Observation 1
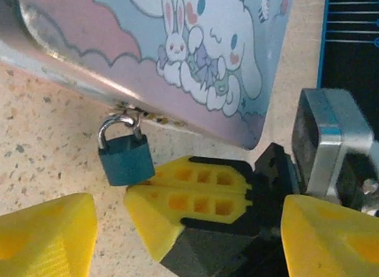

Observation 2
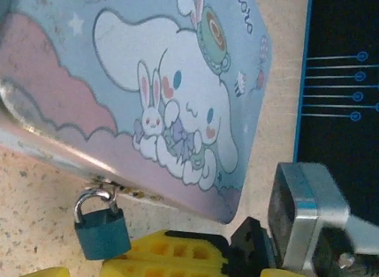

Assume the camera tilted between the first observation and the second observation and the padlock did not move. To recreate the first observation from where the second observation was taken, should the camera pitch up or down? down
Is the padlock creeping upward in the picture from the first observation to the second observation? no
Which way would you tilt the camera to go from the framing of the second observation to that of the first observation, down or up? down
